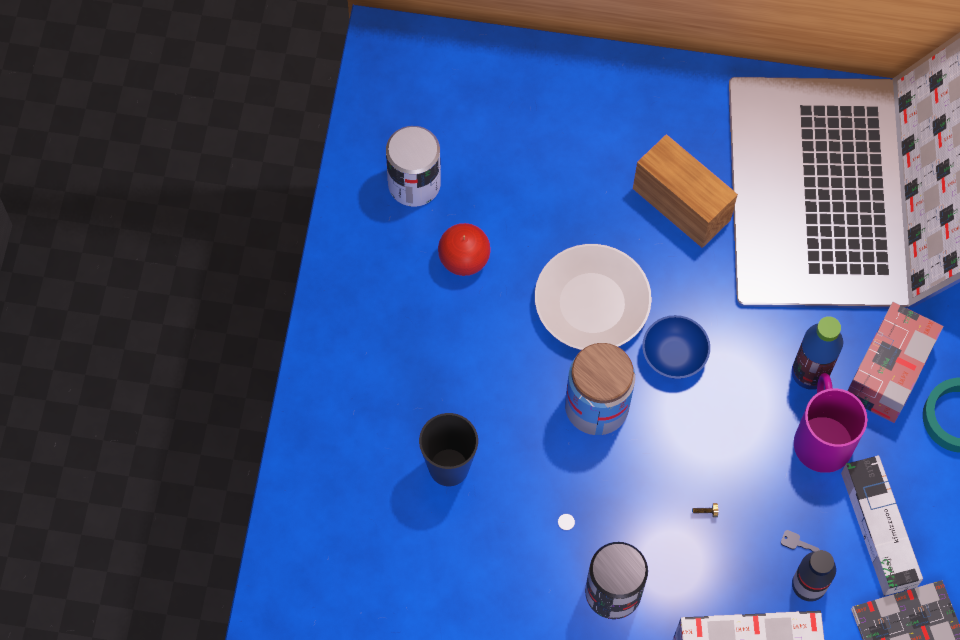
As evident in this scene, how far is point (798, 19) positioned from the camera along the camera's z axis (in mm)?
3009

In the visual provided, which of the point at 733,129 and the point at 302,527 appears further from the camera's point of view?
the point at 733,129

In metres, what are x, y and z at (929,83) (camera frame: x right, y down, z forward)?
(0.629, -0.331, 2.994)

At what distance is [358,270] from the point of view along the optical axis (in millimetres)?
2965

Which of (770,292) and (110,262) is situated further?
(110,262)

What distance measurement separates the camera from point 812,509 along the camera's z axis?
283.9cm

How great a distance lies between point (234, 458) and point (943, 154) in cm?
130.2

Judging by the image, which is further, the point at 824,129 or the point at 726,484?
the point at 824,129

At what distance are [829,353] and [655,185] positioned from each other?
0.351 meters

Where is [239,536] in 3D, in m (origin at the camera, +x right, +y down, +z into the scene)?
(-0.395, 0.355, 3.512)

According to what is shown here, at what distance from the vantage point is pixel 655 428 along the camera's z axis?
2.880 metres

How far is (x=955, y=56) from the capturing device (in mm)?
2952

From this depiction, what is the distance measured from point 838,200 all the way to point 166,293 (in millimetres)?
1248

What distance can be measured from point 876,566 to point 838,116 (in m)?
0.664

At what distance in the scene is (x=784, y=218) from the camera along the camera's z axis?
117.69 inches

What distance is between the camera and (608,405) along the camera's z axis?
9.092 ft

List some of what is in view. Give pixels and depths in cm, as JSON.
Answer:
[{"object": "cup", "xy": [448, 447], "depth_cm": 285.6}, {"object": "bottle", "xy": [817, 352], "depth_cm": 279.6}]

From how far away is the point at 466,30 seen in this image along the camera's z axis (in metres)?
3.114
